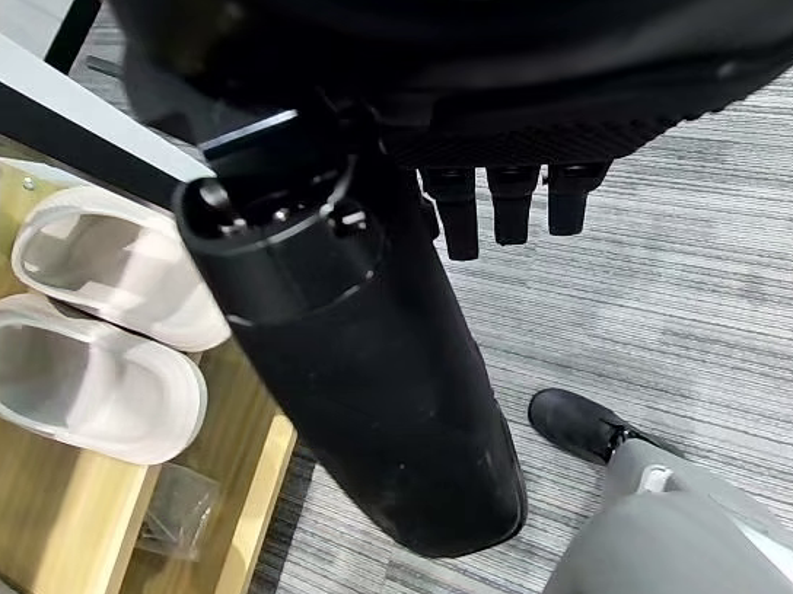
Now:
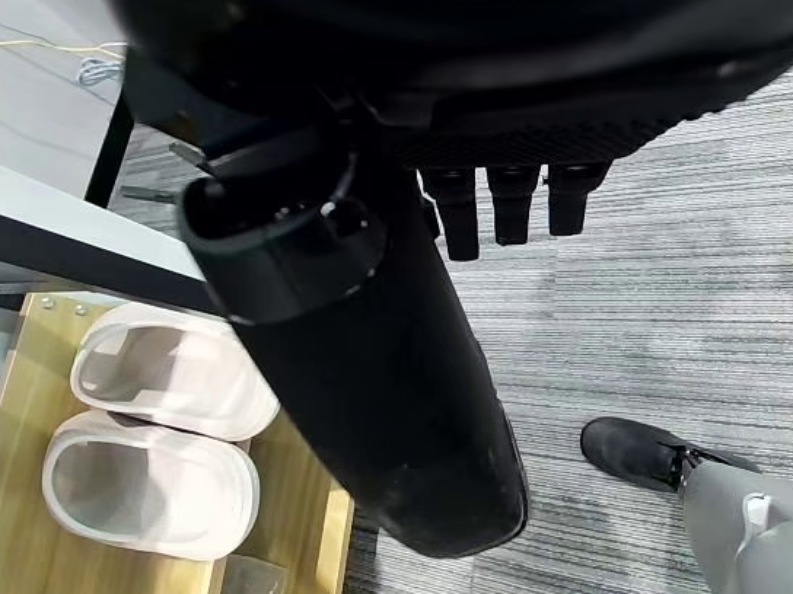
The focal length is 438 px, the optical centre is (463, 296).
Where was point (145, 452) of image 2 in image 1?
[86, 346]
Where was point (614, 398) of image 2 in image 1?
[568, 372]
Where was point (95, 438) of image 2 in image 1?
[33, 323]
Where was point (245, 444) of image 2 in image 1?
[196, 356]
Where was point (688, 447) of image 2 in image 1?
[627, 428]
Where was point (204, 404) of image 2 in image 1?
[157, 308]
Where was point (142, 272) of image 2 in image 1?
[105, 154]
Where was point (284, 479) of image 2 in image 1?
[229, 397]
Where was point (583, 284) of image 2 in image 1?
[561, 258]
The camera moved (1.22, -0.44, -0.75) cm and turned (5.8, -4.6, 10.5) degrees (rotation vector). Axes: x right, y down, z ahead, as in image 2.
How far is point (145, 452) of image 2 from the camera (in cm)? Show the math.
Match in image 1: (86, 346)
Lens distortion: small
Corrected for the turn = (86, 346) rotated by (-5.8, 4.6, -10.5) degrees = (154, 450)
Parallax in x = 154 - 145 = 9 px, too small to triangulate
Depth by eye ≈ 35.5 cm
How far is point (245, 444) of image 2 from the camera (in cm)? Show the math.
Match in image 1: (196, 356)
Lens distortion: small
Corrected for the turn = (196, 356) rotated by (-5.8, 4.6, -10.5) degrees = (255, 442)
Parallax in x = 255 - 245 = 10 px
Pixels from centre = 255 - 463 = -208 px
Depth = (focal length · move right - pixels from centre · move ahead) / parallax = (438 · 1.22 - (-208) · (-0.75)) / 10 = (534.36 - 156) / 10 = 378.36 / 10 = 37.8 cm
